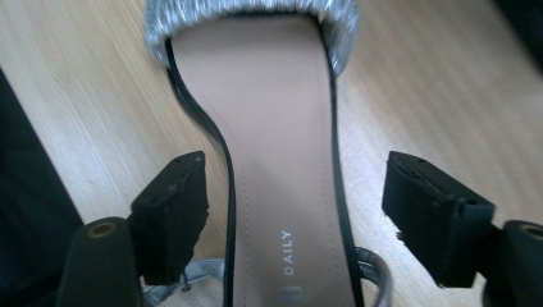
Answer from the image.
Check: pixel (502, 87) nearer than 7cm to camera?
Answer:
no
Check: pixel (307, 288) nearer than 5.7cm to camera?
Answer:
no
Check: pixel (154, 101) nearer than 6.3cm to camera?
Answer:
no
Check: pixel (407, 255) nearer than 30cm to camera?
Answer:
yes
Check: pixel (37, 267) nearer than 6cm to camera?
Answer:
no
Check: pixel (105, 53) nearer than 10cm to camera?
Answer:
no
